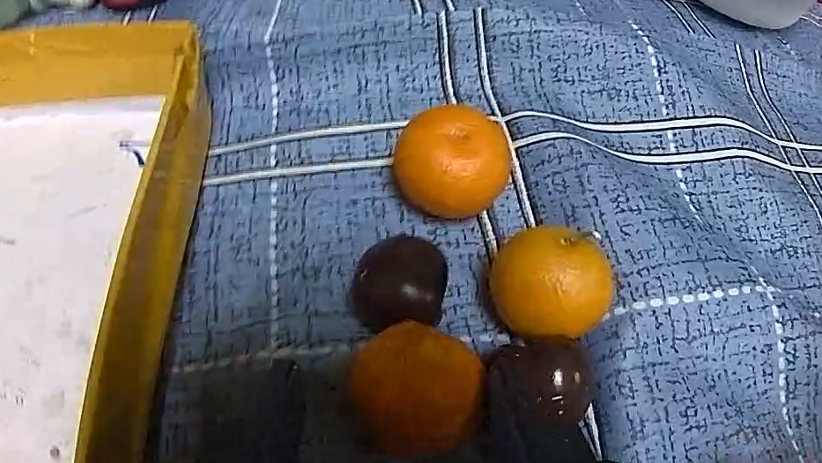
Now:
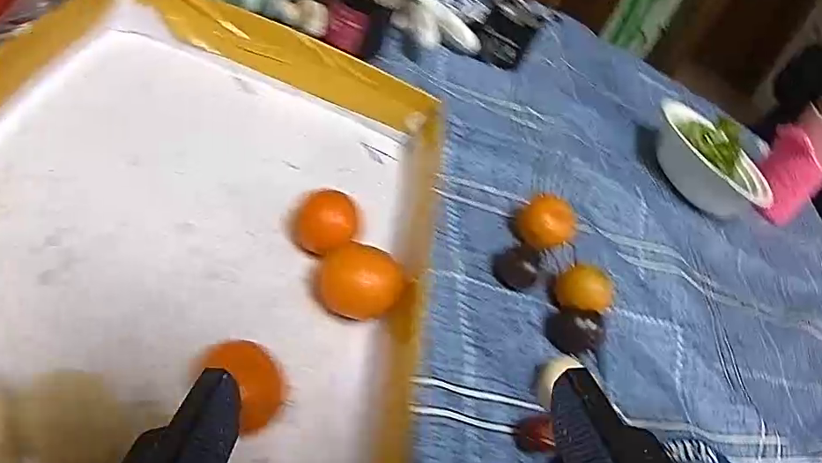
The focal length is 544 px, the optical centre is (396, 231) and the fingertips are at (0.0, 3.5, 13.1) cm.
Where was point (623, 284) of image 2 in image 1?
[642, 233]
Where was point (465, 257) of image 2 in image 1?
[292, 296]
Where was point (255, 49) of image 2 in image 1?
out of view
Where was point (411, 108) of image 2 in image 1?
[161, 57]
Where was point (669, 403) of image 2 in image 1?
[772, 461]
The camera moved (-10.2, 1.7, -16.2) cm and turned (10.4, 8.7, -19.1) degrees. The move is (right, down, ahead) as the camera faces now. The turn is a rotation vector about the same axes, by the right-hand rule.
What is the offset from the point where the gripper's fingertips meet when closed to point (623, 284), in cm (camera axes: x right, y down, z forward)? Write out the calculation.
In image 1: (642, 233)
Lens distortion: large, but it has little effect on this depth
With the camera's turn undone = (642, 233) rotated by (-10.4, -8.7, 19.1) degrees = (525, 394)
Parallax in y = 394 − 284 = 110 px
Pixels from centre = 394 − 231 = 163 px
Depth = (focal length × move down − pixels from centre × move ahead) ÷ parallax = (544 × 1.7 − 163 × (-16.2)) ÷ 110 = (924.8 − (-2640.6)) ÷ 110 = 3565.4 ÷ 110 = 32.4 cm
Right of the camera ≈ 14.4 cm
Down from the camera ≈ 3.4 cm
From the fingertips = (right, down, depth) − fingertips = (14.4, 3.4, 32.4) − (0.0, 3.5, 13.1) = (14.4, -0.1, 19.3) cm
Between the fingers? no
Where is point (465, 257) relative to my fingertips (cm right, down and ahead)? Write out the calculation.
In image 1: (292, 296)
Lens distortion: small
With the camera's turn undone = (292, 296) rotated by (-10.4, -8.7, 19.1) degrees = (165, 347)
Parallax in x = 165 − 465 = -300 px
Pixels from centre = 165 − 396 = -231 px
Depth = (focal length × move right − pixels from centre × move ahead) ÷ parallax = (544 × (-10.2) − (-231) × (-16.2)) ÷ (-300) = (-5548.8 − 3742.2) ÷ (-300) = -9291 ÷ (-300) = 31.0 cm
Right of the camera = (x − centre x) × depth ÷ focal length = (465 − 396) × 31.0 ÷ 544 = 3.9 cm
Down from the camera = (y − centre y) × depth ÷ focal length = (257 − 231) × 31.0 ÷ 544 = 1.5 cm
From the fingertips = (right, down, depth) − fingertips = (3.9, 1.5, 31.0) − (0.0, 3.5, 13.1) = (3.9, -2.0, 17.9) cm
Between the fingers? no
